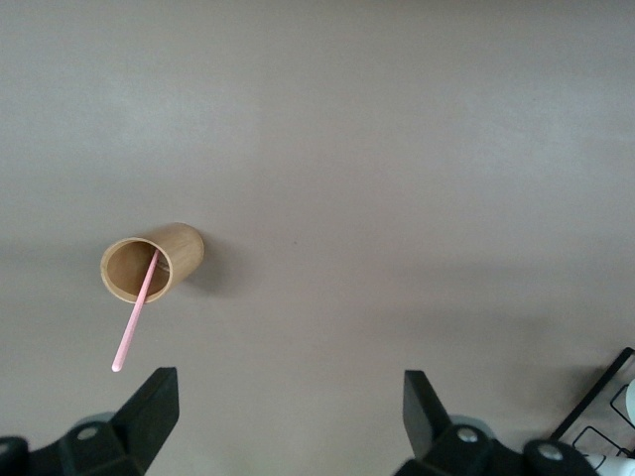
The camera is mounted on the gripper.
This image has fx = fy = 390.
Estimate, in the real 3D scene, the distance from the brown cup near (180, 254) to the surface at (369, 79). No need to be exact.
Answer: Approximately 34 centimeters.
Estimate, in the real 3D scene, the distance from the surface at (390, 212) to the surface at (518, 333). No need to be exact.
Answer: Approximately 27 centimeters.
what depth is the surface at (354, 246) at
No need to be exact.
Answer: Approximately 56 centimeters.
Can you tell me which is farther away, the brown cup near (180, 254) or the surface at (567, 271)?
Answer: The surface at (567, 271).
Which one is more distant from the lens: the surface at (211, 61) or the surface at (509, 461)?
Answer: The surface at (211, 61).
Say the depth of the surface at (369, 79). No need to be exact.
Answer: Approximately 51 centimeters.
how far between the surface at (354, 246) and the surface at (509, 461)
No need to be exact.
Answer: Approximately 46 centimeters.
